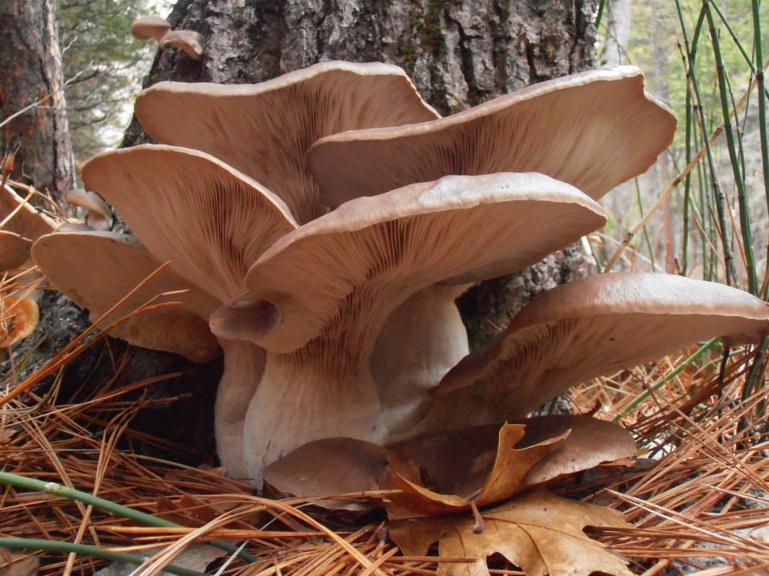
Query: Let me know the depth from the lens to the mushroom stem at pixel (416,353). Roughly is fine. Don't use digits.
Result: fourteen inches
